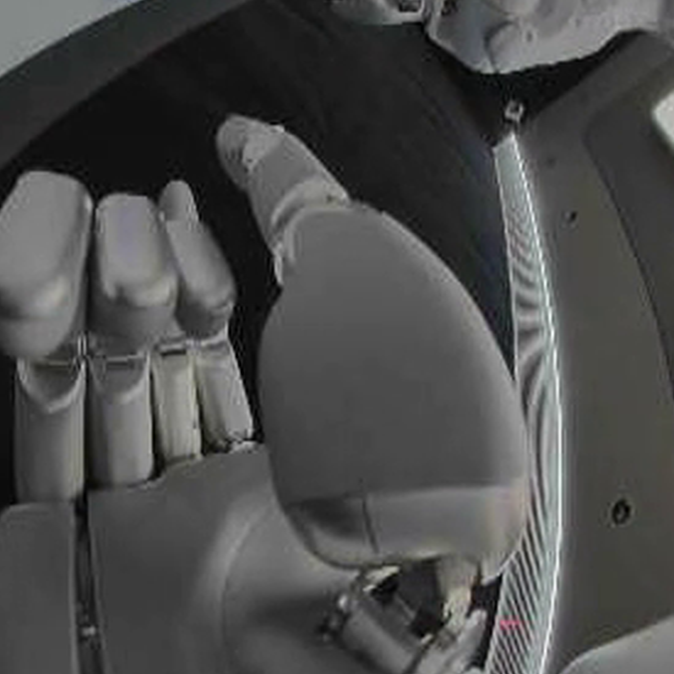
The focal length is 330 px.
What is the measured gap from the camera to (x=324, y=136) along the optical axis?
1009mm

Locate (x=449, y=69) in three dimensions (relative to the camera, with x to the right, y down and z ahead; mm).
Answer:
(989, -1617, 2225)

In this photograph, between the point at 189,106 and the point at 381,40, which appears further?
the point at 381,40

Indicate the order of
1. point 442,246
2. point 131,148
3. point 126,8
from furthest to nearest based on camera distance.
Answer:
point 442,246 → point 131,148 → point 126,8

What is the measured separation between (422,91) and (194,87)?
57.25 inches

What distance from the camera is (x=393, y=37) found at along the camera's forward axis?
1663 millimetres

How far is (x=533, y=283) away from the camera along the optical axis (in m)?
1.695

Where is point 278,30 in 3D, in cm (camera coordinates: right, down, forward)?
(-17.7, -90.4, 98.3)

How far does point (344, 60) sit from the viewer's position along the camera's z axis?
4.001 feet

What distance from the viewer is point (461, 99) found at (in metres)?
2.188

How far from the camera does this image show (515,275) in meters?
1.781

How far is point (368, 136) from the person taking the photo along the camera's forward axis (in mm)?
1186

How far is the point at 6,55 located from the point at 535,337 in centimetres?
189.9

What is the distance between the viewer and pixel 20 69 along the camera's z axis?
12.2cm

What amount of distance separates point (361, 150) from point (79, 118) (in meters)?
0.926

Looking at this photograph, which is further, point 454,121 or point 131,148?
point 454,121

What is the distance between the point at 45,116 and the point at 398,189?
47.11 inches

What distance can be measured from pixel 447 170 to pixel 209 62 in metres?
1.265

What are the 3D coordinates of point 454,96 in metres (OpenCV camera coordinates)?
(0.924, -1.325, 2.088)

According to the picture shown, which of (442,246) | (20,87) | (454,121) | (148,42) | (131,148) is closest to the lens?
(20,87)

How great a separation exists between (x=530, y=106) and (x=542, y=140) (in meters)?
0.310

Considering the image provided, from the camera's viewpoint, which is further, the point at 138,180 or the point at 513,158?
the point at 513,158

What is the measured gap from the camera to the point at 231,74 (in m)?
0.801
